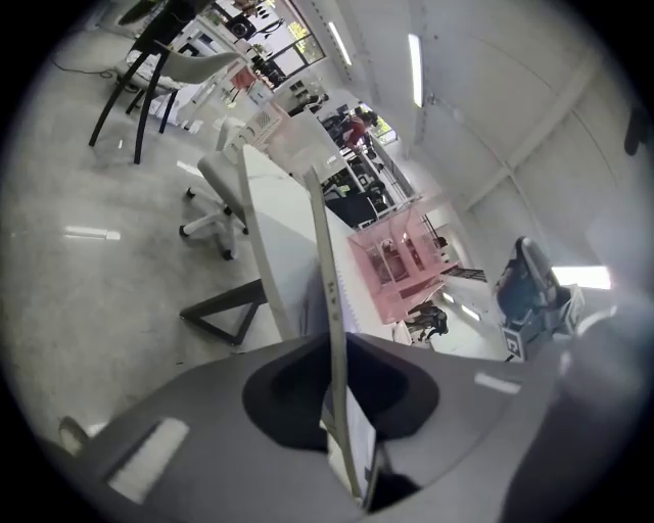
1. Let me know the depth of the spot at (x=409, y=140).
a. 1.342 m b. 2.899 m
b
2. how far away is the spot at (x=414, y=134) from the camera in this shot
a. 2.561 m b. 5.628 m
a
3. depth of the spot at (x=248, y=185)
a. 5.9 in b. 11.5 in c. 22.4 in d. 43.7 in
a
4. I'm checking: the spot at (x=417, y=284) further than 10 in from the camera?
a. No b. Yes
b
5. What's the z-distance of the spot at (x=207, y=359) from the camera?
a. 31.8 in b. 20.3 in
b
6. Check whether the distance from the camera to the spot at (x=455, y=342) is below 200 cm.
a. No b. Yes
a
